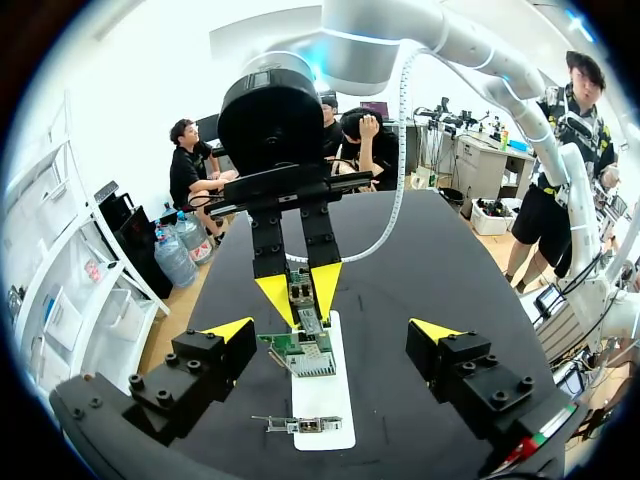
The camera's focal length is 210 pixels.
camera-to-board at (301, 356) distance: 200mm
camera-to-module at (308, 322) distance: 162mm
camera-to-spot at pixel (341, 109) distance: 2234mm
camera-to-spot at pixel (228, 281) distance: 423mm
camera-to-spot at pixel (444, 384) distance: 60mm
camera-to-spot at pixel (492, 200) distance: 1519mm
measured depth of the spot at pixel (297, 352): 193mm
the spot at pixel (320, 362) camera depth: 217mm
